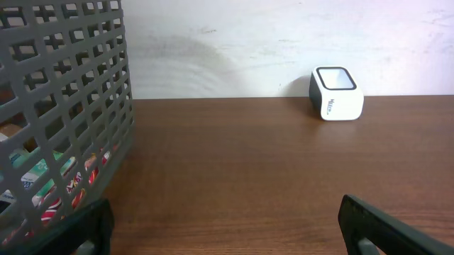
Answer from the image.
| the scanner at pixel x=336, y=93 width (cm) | 12.2 |
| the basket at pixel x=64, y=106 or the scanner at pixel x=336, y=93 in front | basket |
